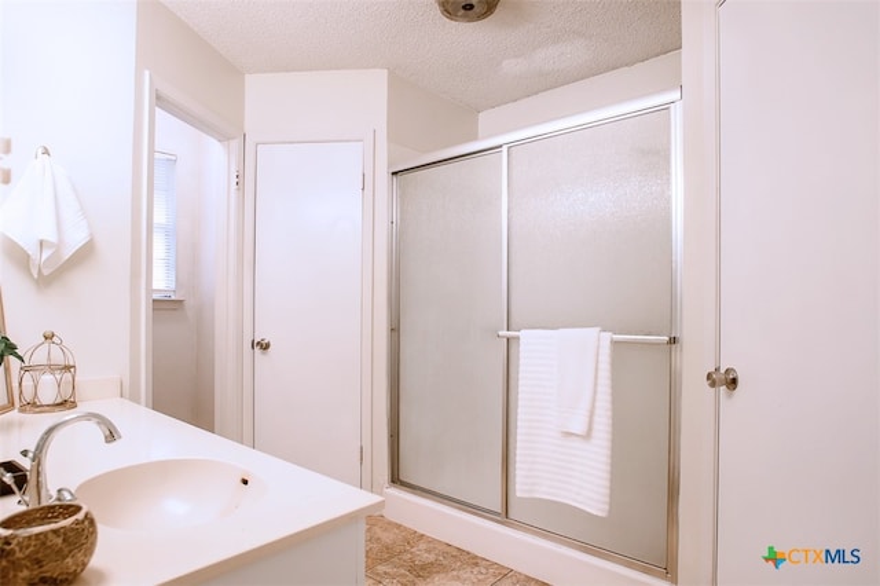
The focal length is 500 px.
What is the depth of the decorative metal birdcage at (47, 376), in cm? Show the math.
Endpoints: (46, 330), (46, 412)
Real size ≈ 25.4 cm
Size in pixels = 412 - 330 = 82 px
Depth = focal length * real size / size in pixels = 500 * 25.4 / 82 = 154.9 cm
